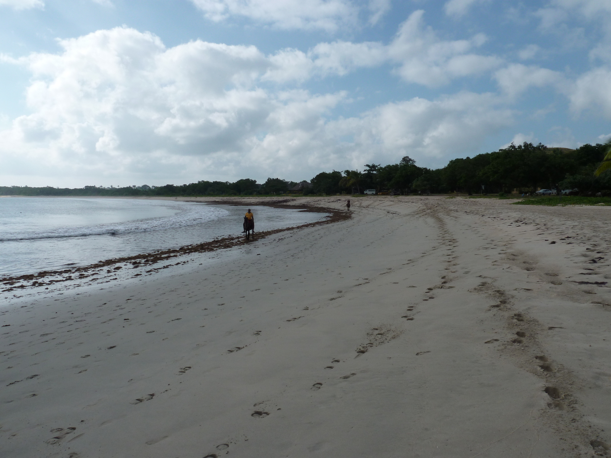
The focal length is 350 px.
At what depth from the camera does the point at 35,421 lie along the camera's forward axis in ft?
10.4

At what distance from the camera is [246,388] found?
3338 millimetres

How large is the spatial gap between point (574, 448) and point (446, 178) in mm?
68348

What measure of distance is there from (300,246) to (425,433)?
491 inches

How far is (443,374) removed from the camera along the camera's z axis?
319cm

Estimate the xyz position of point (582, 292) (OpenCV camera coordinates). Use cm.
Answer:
(387, 90, 487)

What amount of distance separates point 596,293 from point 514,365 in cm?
265

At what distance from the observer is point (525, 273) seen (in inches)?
246

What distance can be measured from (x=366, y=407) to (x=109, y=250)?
54.4 feet

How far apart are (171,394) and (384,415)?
6.70 feet

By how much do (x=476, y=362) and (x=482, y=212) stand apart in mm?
22554

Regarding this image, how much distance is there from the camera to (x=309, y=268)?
9.69 m

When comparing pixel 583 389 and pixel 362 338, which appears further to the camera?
pixel 362 338

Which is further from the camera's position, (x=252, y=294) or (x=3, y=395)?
(x=252, y=294)

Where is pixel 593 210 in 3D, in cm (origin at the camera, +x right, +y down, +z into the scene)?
(1546, -97, 1867)

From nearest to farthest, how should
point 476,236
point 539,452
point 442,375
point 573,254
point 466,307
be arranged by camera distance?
point 539,452, point 442,375, point 466,307, point 573,254, point 476,236

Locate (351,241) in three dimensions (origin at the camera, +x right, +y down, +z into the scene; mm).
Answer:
(1967, 552, 14984)

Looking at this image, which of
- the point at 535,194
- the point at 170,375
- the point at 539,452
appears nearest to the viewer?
the point at 539,452

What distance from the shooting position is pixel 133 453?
8.58 feet

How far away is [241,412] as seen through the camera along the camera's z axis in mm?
2959

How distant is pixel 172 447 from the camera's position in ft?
8.66

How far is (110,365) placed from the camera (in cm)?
428

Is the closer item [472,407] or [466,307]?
[472,407]
